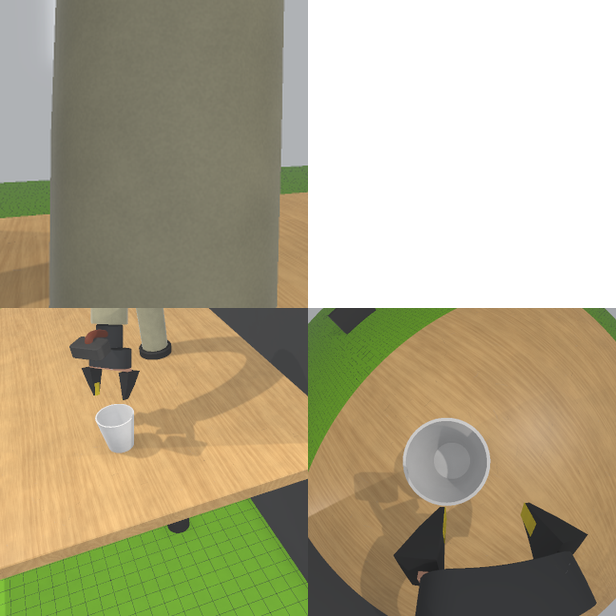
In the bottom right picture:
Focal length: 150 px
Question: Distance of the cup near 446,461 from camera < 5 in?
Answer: No.

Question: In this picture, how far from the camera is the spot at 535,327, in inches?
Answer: ~7.8 in.

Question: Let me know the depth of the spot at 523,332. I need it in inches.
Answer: ~7.8 in.

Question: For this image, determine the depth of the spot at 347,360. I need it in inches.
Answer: ~37.9 in.

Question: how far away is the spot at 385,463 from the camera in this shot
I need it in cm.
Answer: ~20.8 cm.

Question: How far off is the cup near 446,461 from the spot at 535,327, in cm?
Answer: ~32.5 cm.

